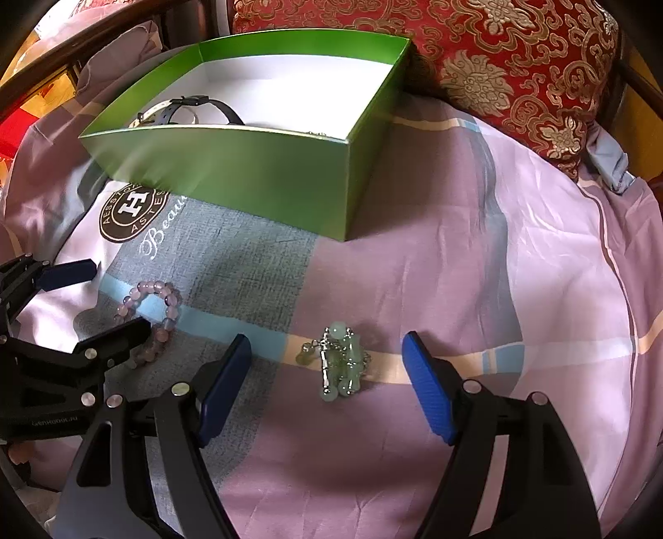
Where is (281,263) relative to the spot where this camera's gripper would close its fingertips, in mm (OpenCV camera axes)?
(-28, -40, 16)

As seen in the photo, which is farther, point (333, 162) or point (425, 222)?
point (425, 222)

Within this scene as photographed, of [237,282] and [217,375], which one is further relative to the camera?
[237,282]

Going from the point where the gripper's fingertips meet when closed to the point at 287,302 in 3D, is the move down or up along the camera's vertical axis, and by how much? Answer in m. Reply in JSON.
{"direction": "up", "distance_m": 0.019}

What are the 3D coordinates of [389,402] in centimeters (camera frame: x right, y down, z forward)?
(2.9, 6.3, 10.7)

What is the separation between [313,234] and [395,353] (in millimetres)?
83

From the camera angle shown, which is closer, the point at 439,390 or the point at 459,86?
the point at 439,390

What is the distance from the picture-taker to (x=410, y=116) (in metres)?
0.21

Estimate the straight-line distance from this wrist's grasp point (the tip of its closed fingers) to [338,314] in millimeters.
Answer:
14

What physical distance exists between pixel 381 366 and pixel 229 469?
95 millimetres

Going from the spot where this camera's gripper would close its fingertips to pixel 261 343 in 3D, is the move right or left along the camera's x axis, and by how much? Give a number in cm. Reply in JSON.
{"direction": "left", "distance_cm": 3.5}

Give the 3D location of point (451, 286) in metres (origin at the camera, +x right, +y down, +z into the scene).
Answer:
(0.068, 0.009, 0.129)

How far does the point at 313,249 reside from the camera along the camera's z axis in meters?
0.15

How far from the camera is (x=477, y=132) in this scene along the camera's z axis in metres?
0.18

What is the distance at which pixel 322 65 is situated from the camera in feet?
0.71

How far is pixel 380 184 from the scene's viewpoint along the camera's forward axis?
0.543 ft

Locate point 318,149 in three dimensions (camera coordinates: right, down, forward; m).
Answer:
(-0.004, -0.047, 0.092)

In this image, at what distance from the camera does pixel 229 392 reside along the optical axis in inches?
3.30

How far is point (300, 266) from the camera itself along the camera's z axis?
144 mm

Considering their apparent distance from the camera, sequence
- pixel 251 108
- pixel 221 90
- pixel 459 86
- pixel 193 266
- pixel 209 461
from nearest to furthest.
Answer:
pixel 209 461 → pixel 193 266 → pixel 459 86 → pixel 251 108 → pixel 221 90

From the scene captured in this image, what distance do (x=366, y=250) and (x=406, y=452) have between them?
0.364 feet

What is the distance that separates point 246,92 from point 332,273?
25.6cm

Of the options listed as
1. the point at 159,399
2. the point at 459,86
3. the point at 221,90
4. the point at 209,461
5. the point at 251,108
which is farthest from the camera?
the point at 221,90

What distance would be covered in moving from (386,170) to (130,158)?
20.2 centimetres

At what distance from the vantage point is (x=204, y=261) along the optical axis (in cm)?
14.8

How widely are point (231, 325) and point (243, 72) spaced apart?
1.038 feet

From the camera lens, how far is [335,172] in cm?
10.1
